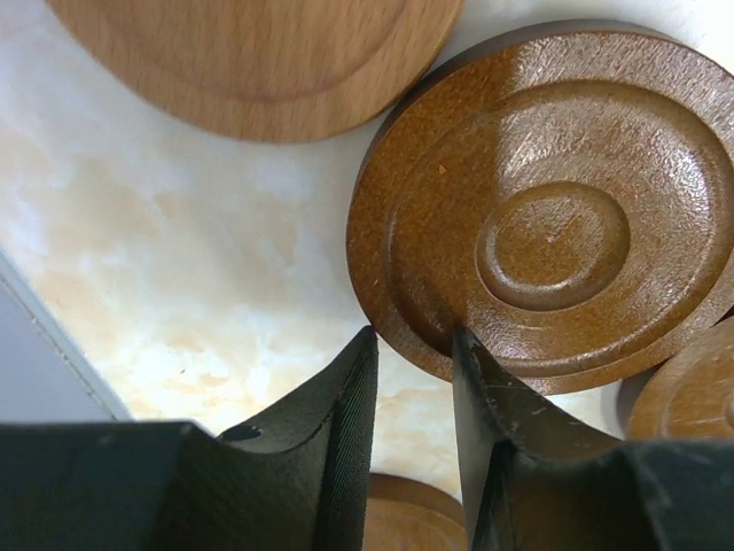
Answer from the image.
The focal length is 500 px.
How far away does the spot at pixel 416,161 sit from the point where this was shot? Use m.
0.114 meters
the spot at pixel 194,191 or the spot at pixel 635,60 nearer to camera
the spot at pixel 635,60
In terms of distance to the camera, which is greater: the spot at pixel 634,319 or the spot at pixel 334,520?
the spot at pixel 634,319
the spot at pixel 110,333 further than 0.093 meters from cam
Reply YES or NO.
YES
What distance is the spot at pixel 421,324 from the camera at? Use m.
0.142 meters
